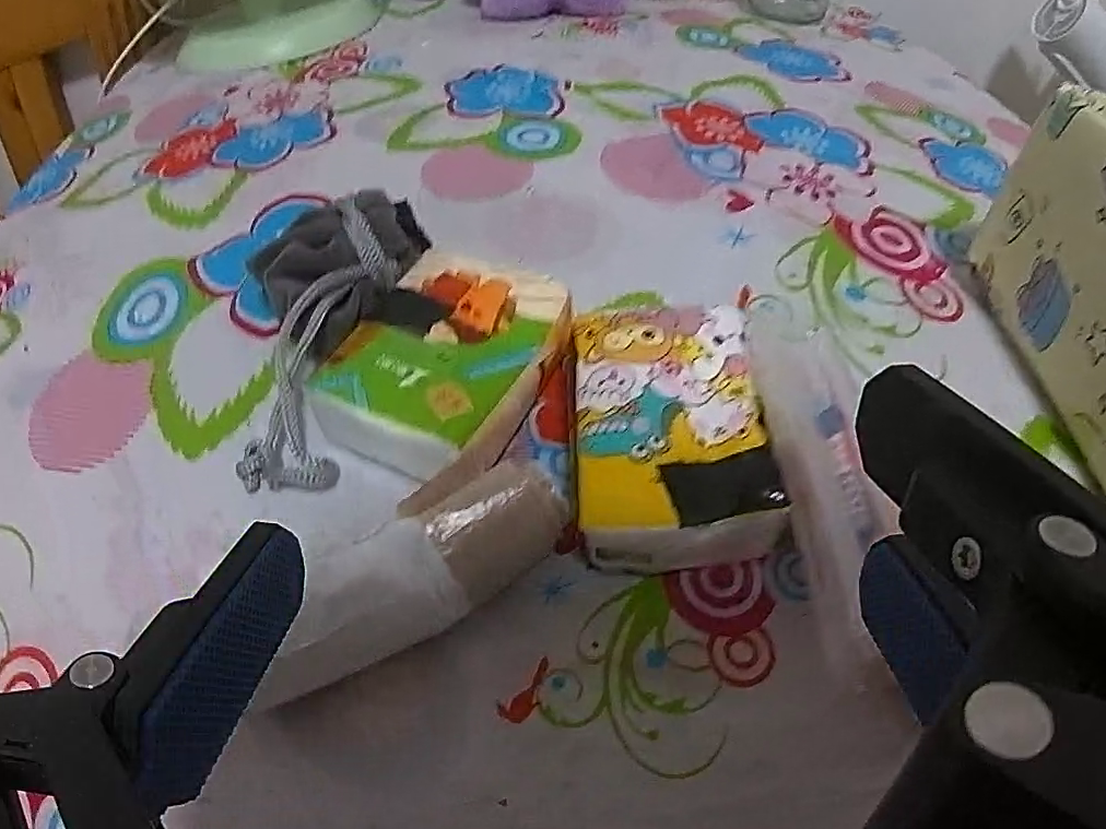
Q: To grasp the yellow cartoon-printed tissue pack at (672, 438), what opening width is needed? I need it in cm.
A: It measures about 5.1 cm.
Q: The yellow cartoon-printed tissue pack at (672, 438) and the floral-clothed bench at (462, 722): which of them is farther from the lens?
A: The yellow cartoon-printed tissue pack, I'd say.
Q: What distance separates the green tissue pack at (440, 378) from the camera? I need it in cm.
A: 18.5 cm or so.
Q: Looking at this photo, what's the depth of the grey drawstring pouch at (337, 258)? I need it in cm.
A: 21.2 cm or so.
